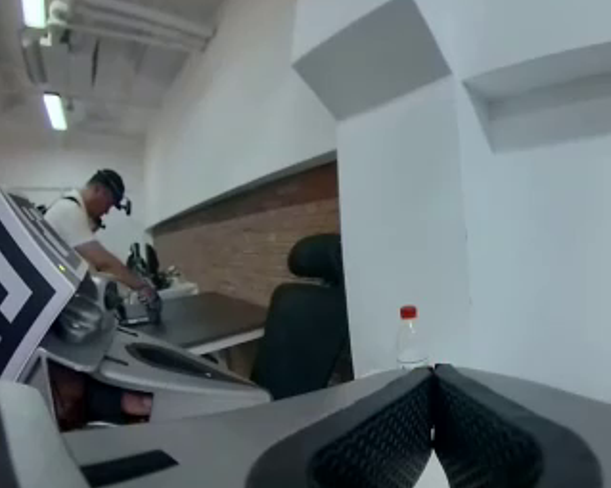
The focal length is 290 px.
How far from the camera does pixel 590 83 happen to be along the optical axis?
0.322m

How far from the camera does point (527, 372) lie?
1.624 feet

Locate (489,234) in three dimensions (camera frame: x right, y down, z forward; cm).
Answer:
(35.3, -1.5, 48.7)

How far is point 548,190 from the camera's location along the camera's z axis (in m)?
0.428

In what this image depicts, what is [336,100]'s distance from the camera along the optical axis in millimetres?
682

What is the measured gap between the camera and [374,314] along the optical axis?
2.186 feet

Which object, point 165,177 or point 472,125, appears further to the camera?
point 165,177

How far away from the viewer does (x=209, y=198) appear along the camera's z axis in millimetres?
1919

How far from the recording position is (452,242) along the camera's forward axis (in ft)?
1.540

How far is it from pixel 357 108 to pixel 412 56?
20.0 centimetres

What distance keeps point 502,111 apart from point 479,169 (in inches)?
6.78

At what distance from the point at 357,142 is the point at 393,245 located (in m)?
0.263

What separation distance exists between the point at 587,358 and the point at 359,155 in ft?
2.257

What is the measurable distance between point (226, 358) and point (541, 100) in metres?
2.514

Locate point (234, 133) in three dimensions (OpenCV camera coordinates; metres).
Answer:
(-0.405, -0.581, 1.593)

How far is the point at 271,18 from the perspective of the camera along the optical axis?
4.328 ft

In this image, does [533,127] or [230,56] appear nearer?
[533,127]

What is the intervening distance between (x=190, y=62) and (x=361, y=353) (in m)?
2.894

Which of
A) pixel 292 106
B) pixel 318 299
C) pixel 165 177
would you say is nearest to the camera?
pixel 318 299

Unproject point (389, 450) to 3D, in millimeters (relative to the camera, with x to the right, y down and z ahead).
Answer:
(20, 62, 75)

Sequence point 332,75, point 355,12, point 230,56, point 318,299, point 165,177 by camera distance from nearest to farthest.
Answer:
point 355,12 → point 332,75 → point 318,299 → point 230,56 → point 165,177

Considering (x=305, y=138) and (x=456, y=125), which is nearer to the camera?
(x=456, y=125)

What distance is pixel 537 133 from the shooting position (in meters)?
0.433
